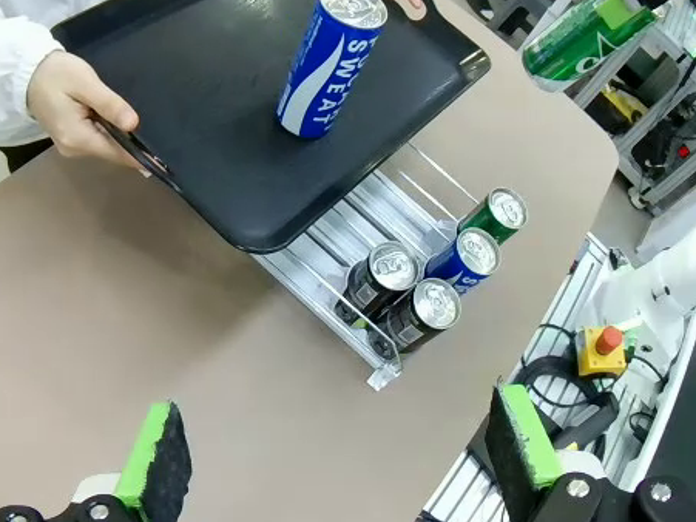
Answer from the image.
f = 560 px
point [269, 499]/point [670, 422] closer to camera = Point [269, 499].
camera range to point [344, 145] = 52.7 cm.
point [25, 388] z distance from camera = 47.9 cm.
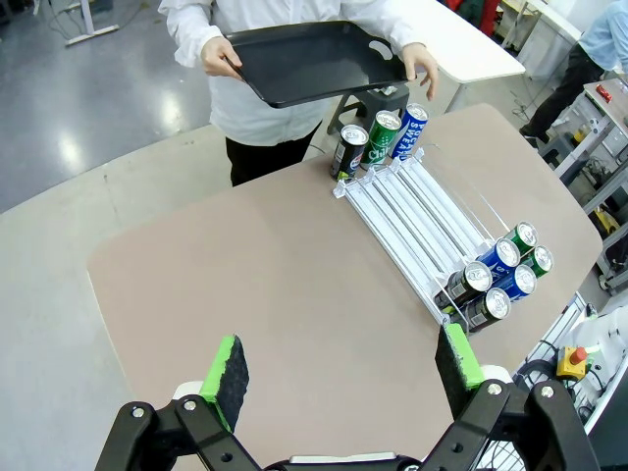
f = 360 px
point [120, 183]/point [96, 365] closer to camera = Point [96, 365].
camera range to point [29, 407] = 99.8 cm.
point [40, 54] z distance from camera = 197.3 cm.
